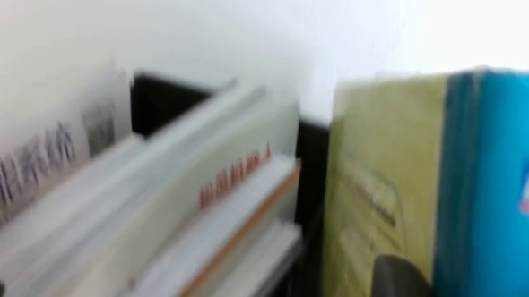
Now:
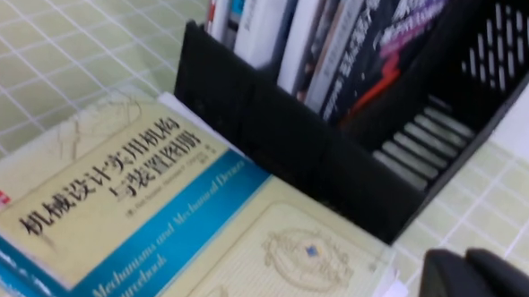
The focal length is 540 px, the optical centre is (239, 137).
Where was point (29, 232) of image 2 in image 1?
out of view
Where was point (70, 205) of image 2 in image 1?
out of view
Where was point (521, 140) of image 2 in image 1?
out of view
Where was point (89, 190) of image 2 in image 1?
out of view
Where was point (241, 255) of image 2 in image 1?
out of view
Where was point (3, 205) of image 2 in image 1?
out of view
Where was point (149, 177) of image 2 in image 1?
out of view
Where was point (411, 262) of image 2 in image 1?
out of view
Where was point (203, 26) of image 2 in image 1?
out of view
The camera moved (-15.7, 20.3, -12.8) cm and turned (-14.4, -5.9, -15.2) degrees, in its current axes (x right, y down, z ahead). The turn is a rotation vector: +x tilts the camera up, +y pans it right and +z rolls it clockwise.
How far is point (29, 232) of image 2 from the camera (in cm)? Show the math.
Match in image 1: out of view, so can't triangulate
Depth by eye ≈ 36.0 cm
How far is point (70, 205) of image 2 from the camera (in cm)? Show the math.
Match in image 1: out of view, so can't triangulate
Depth by eye ≈ 38.2 cm
